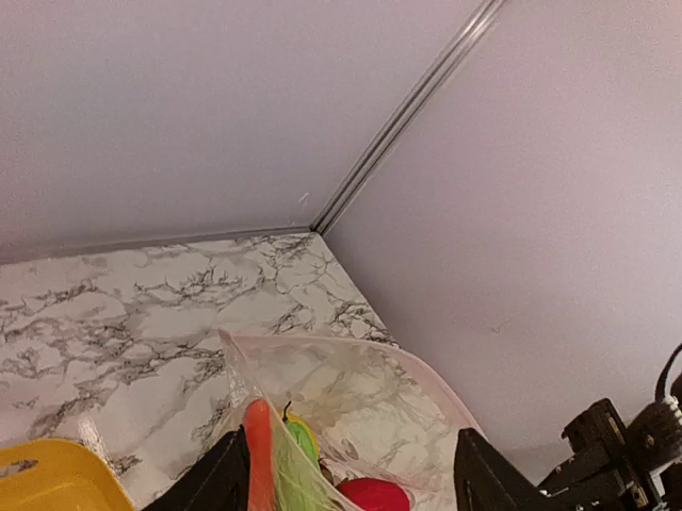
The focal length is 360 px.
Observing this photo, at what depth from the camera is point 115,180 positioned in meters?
0.435

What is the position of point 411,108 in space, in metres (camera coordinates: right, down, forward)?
(0.133, -0.320, 0.693)

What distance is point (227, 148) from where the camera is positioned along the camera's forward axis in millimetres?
533

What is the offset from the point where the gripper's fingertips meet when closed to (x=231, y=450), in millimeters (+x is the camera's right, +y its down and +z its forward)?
(-31, -5, -12)

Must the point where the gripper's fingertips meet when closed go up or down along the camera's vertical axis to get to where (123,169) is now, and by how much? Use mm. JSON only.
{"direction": "up", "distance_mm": 185}

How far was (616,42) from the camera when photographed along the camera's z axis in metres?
0.433

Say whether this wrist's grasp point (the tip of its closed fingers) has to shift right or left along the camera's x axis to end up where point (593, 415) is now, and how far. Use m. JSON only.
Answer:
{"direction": "right", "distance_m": 0.176}

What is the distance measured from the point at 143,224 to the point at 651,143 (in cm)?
87.1

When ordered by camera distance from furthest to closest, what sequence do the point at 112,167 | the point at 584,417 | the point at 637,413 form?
the point at 637,413 > the point at 112,167 > the point at 584,417

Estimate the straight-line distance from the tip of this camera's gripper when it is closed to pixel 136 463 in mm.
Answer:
385

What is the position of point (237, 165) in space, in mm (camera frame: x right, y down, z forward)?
(-187, -164, 576)

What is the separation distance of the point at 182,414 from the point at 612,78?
855 mm

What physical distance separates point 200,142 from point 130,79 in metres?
0.160

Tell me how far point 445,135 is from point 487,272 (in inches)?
11.13

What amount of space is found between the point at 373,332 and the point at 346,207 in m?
0.304

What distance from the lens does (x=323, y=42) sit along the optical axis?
468 mm

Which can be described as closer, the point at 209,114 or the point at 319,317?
the point at 209,114

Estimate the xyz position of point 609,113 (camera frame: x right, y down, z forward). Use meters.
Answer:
(0.453, -0.258, 0.474)

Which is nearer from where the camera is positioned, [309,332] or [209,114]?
[209,114]

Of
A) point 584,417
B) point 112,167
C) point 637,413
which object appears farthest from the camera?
point 637,413

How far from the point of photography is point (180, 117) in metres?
0.433

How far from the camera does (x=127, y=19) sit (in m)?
0.280

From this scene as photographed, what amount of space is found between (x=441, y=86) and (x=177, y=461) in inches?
30.90

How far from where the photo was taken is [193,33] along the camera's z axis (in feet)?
1.131

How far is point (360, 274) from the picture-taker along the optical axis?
84.5 centimetres

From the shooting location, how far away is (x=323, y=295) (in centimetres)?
72.4
